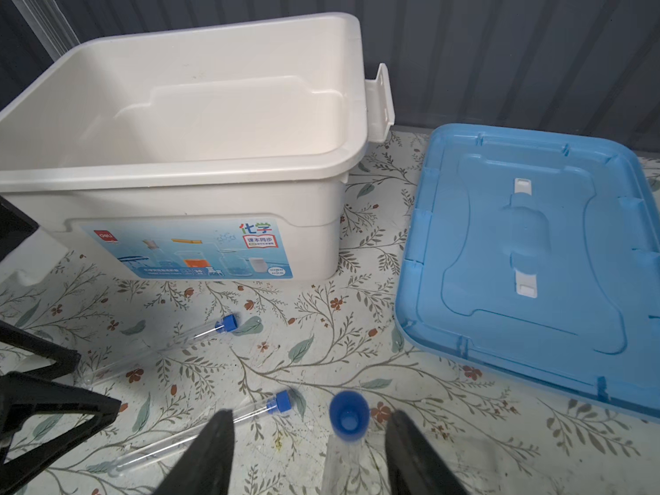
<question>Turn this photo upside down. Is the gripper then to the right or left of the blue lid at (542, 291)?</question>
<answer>Right</answer>
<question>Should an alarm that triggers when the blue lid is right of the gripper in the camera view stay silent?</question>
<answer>No</answer>
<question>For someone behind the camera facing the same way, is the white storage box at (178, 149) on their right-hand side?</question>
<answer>No</answer>
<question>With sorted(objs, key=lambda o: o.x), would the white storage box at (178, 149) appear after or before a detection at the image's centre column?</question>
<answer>Before</answer>
